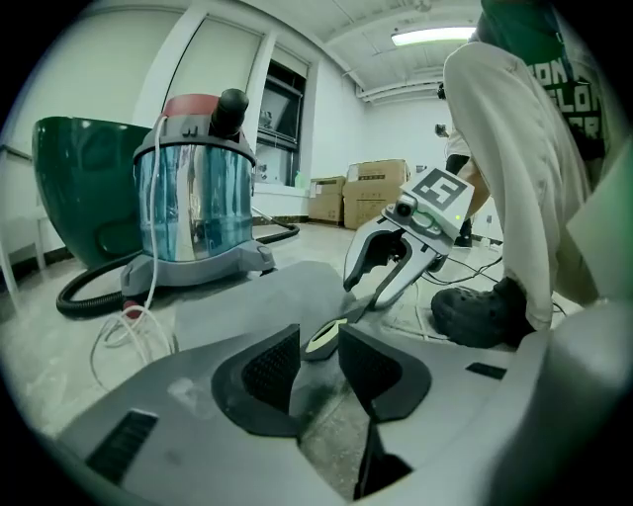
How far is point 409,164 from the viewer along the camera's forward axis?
6.887 feet

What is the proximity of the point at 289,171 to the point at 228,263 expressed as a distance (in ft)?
6.61

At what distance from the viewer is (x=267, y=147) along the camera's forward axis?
5.220 ft

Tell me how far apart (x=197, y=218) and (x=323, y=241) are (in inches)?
27.15

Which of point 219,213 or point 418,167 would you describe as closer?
point 219,213

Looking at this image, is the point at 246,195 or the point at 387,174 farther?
the point at 387,174

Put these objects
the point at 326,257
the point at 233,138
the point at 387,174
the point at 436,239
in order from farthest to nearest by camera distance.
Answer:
1. the point at 387,174
2. the point at 326,257
3. the point at 233,138
4. the point at 436,239

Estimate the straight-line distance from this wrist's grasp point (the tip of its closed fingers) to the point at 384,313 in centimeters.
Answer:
21.2

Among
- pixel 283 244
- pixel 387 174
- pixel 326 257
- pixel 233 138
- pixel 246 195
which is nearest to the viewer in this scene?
pixel 233 138

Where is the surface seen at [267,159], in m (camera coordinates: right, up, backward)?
(-0.647, 1.175, -1.646)

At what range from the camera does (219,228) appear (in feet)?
0.86

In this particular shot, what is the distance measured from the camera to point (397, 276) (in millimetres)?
151

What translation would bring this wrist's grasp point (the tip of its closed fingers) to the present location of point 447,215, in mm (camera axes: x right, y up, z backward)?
(136, 95, -25)

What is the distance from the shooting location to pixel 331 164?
1962 millimetres

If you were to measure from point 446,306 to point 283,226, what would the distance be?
1.25m

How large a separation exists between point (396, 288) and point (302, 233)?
985mm

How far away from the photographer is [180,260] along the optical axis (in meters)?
0.23

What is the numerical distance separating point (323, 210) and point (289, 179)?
2.591ft

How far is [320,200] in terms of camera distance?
5.384 feet

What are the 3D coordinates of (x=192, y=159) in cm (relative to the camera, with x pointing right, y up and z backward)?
(-22.5, 16.7, -19.3)

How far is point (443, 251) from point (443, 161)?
9.361 feet

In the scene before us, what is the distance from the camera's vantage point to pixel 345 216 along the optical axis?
1.47 meters

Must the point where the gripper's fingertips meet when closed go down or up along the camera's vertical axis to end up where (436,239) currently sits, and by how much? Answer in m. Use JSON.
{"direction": "up", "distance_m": 0.070}

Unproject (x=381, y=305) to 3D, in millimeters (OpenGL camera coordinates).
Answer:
(64, -55, -144)

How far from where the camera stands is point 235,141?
24.0 centimetres

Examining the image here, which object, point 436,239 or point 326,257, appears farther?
point 326,257

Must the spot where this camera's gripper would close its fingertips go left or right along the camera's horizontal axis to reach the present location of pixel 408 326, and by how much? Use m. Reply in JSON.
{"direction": "right", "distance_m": 0.153}
